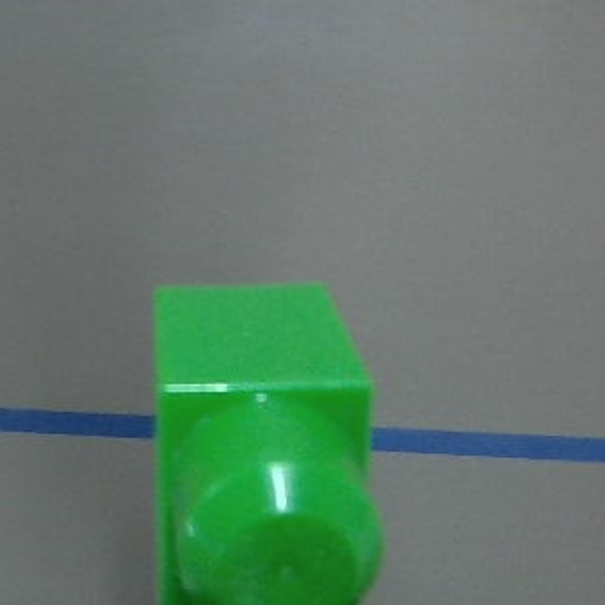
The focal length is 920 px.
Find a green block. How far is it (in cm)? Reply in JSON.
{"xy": [269, 534], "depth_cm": 15.6}
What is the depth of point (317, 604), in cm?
16.0
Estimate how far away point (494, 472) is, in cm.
38.4
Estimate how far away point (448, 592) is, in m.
0.382
